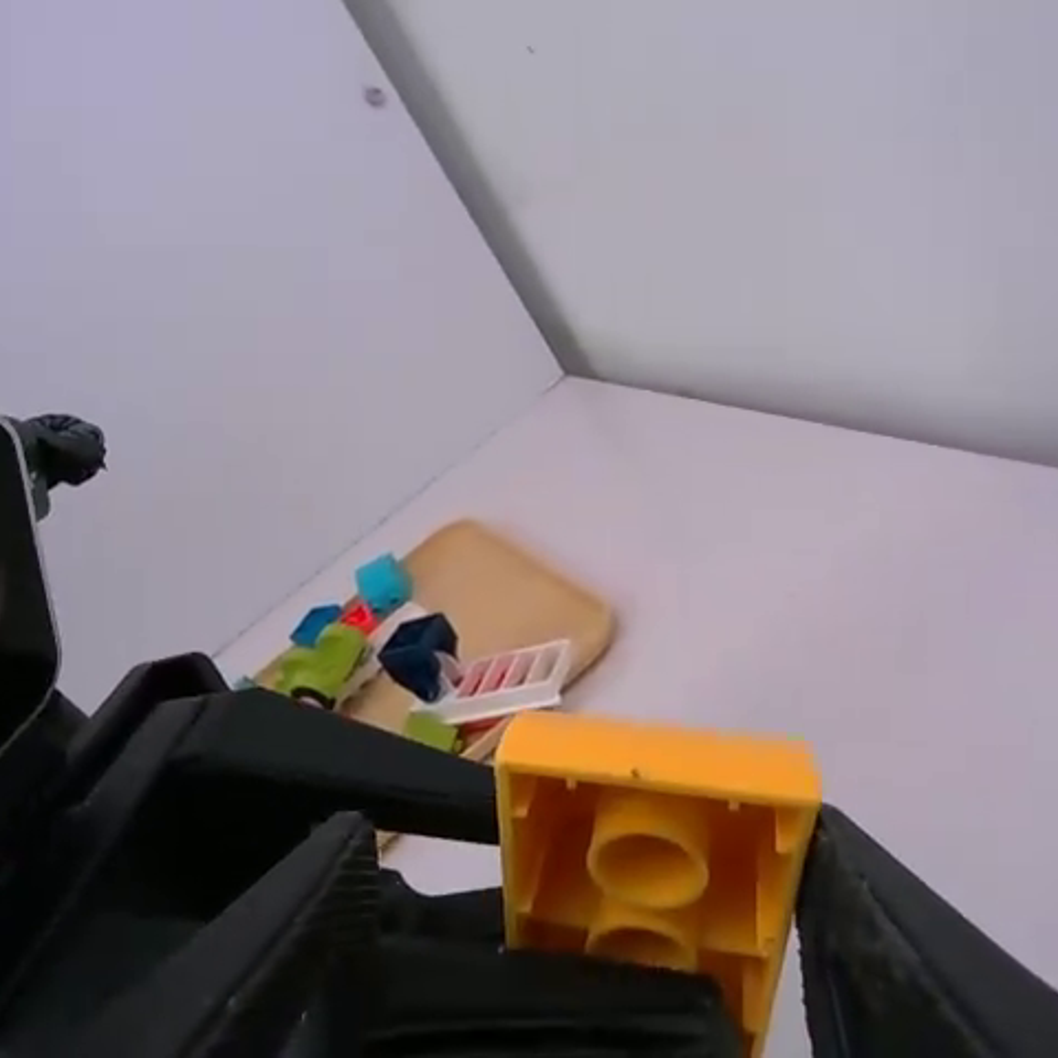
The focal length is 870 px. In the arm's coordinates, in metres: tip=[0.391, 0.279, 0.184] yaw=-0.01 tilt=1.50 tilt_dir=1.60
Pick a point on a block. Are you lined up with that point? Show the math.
Block: at (660, 827)
Spot straight below the gripper: (584, 856)
Offset right in the picture ≈ 0.011 m
Offset up in the picture ≈ -0.004 m
Picture right, in the arm's axes = (cos(yaw), sin(yaw)) = (cos(-0.01), sin(-0.01)) = (1.000, -0.010)
Picture up, in the arm's axes = (-sin(yaw), cos(yaw)) = (0.010, 1.000)
Move = offset right × picture right + offset up × picture up = 0.011 × (1.000, -0.010) + (-0.004) × (0.010, 1.000) = (0.011, -0.004) m
Goal = tip + move = (0.391, 0.279) + (0.011, -0.004) = (0.402, 0.275) m
Distance to move = √(0.011² + (-0.004)²) = 0.012 m
Lined up (within 0.02 m)? 0.012 < 0.02, so yes
